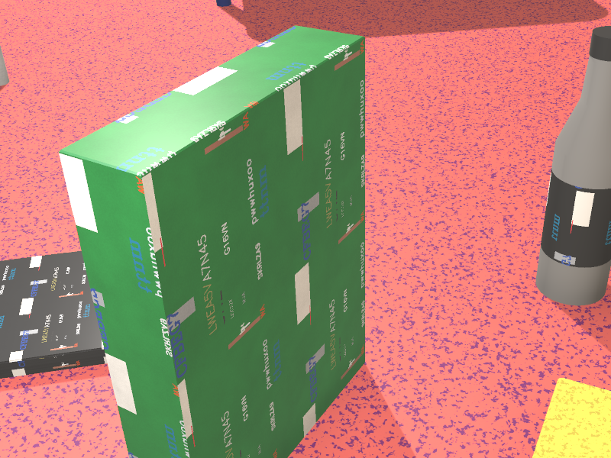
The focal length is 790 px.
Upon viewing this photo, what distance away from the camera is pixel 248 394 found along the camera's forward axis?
1.565 feet

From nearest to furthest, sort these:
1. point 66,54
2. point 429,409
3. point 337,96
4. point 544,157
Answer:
point 337,96, point 429,409, point 544,157, point 66,54

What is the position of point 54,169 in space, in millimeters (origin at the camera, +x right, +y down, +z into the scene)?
(-299, -71, 938)

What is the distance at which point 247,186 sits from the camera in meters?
0.417

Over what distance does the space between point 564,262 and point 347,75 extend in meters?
0.292

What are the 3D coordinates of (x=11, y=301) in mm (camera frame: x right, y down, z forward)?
(-258, 63, 691)

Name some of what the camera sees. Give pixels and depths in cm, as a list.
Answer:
- box [231, 249]: 41.9 cm

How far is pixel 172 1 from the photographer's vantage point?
1.514 meters

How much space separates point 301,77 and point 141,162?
0.399ft

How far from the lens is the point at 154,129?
382 mm

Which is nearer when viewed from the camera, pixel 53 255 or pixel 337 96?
pixel 337 96

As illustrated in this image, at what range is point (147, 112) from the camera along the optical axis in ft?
1.312

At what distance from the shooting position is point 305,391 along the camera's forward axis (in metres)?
0.545

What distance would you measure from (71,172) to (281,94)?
11.9 centimetres

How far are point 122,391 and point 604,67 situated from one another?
0.411 m

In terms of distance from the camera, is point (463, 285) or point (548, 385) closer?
point (548, 385)

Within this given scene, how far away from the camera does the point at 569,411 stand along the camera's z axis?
536mm

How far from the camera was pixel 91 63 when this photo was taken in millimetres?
1241
